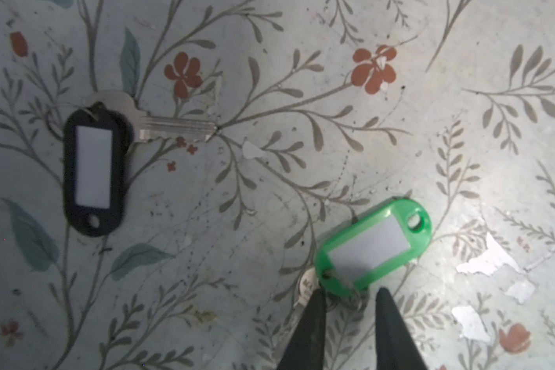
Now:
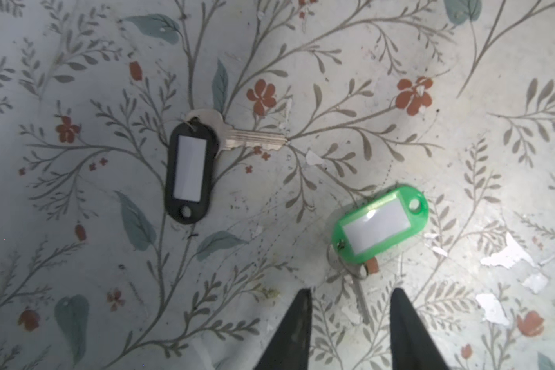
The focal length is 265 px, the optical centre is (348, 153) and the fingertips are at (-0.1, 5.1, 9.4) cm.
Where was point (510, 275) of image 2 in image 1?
[491, 284]
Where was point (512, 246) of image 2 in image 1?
[494, 249]
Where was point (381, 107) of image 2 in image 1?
[334, 84]
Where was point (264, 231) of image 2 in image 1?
[193, 241]
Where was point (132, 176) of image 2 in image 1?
[24, 179]
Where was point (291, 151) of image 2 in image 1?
[224, 142]
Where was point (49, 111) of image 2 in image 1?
out of view
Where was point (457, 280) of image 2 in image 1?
[429, 292]
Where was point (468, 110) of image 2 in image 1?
[440, 86]
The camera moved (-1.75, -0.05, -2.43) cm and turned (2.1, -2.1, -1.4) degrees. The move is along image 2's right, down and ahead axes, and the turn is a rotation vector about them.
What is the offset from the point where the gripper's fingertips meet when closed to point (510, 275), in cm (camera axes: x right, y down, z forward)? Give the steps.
Same point in image 1: (491, 284)
Lens distortion: small
Without the rotation = (491, 284) rotated by (-2.1, 2.1, 1.4) degrees = (503, 303)
Parallax in y = 303 − 275 = 28 px
Pixels from centre = 303 − 153 = 150 px
Depth = (focal length × move down − pixels from centre × move ahead) ÷ parallax = (265 × (-0.05) − 150 × (-2.43)) ÷ 28 = (-13.25 − (-364.5)) ÷ 28 = 351.25 ÷ 28 = 12.5 cm
Right of the camera ≈ 7.6 cm
Down from the camera ≈ 5.4 cm
Offset = (right, down, depth) − fingertips = (7.6, 5.4, 12.5) − (-0.1, 5.1, 9.4) = (7.7, 0.3, 3.1) cm
Is that point where the fingertips would close? no
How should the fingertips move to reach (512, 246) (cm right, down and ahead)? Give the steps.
Same point in image 1: (494, 249)
Lens distortion: small
Without the rotation = (494, 249) rotated by (-2.1, 2.1, 1.4) degrees = (507, 266)
Parallax in y = 266 − 246 = 20 px
Pixels from centre = 266 − 153 = 113 px
Depth = (focal length × move down − pixels from centre × move ahead) ÷ parallax = (265 × (-0.05) − 113 × (-2.43)) ÷ 20 = (-13.25 − (-274.59)) ÷ 20 = 261.34 ÷ 20 = 13.1 cm
Right of the camera ≈ 8.1 cm
Down from the camera ≈ 4.3 cm
Offset = (right, down, depth) − fingertips = (8.1, 4.3, 13.1) − (-0.1, 5.1, 9.4) = (8.2, -0.8, 3.7) cm
Is that point where the fingertips would close? no
